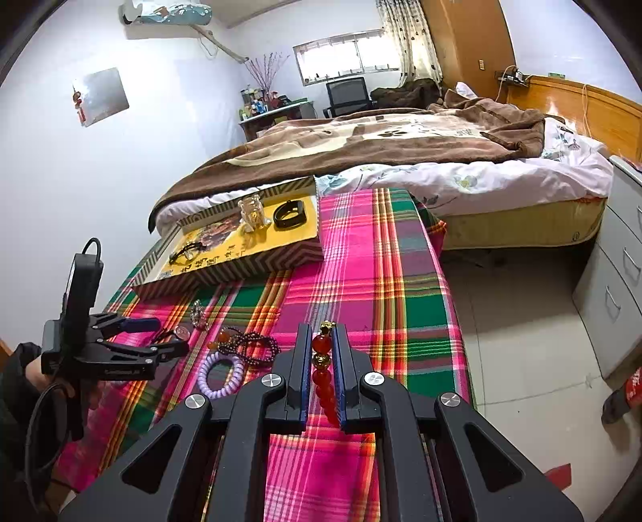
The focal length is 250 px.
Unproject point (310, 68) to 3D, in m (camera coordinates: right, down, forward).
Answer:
(-0.102, -2.336, 2.166)

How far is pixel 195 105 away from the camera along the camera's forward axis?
65.72 inches

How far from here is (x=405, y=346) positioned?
0.189 m

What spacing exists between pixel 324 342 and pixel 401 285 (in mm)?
155

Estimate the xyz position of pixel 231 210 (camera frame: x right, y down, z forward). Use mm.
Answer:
(-187, -127, 494)

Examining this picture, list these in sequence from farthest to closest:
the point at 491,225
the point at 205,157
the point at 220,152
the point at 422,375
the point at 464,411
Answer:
the point at 220,152 > the point at 205,157 > the point at 491,225 > the point at 422,375 > the point at 464,411

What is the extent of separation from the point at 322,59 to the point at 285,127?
4.638 ft

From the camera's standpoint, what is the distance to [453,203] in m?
0.559

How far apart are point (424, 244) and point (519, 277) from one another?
81.5cm

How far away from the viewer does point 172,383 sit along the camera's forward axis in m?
0.209

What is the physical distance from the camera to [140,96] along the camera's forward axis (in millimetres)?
1103

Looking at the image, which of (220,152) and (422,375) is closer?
(422,375)

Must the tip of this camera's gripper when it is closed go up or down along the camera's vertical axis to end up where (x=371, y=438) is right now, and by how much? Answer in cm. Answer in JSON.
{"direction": "down", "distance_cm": 8.0}

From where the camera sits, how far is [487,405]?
48.7 centimetres

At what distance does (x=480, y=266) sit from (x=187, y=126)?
228.5 centimetres

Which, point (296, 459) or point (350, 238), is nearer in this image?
point (296, 459)

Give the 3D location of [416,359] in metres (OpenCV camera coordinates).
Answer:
(0.077, 0.072, 0.176)

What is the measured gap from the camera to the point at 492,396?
49.7 cm

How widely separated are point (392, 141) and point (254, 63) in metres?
2.587

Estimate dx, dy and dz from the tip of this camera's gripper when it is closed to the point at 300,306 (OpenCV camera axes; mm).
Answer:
(-21, 2, 126)

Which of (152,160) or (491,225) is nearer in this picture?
(491,225)

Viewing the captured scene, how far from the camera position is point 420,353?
18.0cm

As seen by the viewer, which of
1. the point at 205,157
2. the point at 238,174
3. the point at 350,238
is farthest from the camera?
the point at 205,157

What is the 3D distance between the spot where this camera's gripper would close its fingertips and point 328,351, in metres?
0.019

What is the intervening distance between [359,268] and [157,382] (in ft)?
0.879

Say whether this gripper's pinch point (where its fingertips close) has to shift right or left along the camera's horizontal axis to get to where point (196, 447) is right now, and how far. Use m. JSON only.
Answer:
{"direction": "left", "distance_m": 0.033}

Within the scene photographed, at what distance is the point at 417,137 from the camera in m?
0.838
